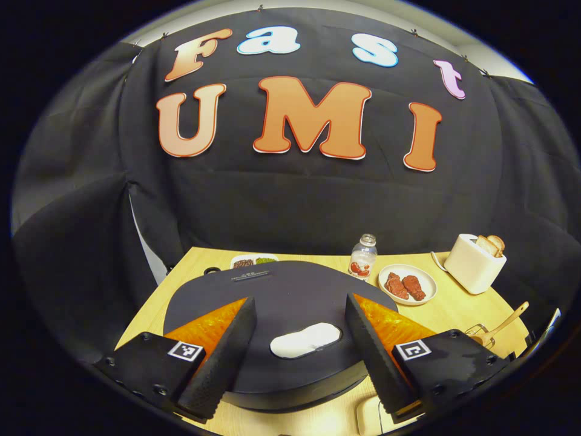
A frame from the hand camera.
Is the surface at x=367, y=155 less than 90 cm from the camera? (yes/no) yes
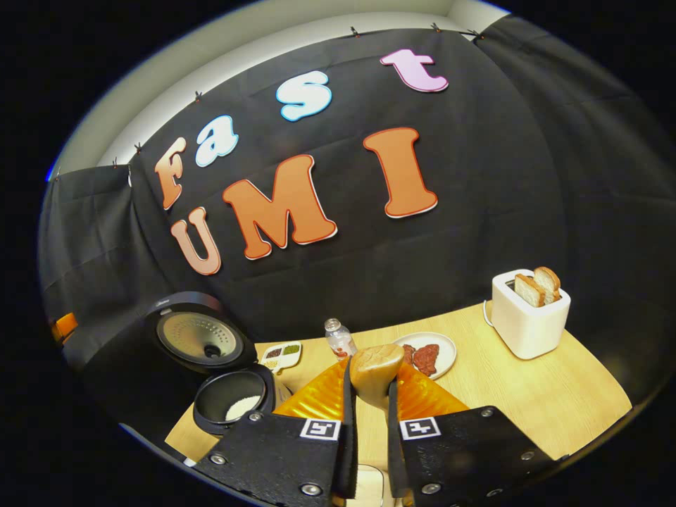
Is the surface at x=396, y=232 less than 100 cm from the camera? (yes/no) yes
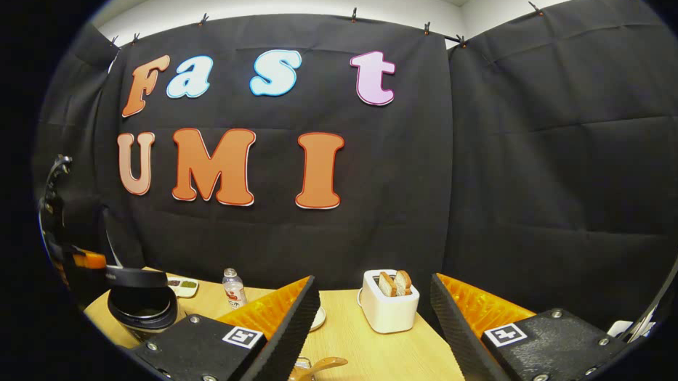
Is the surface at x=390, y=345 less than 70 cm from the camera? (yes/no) yes
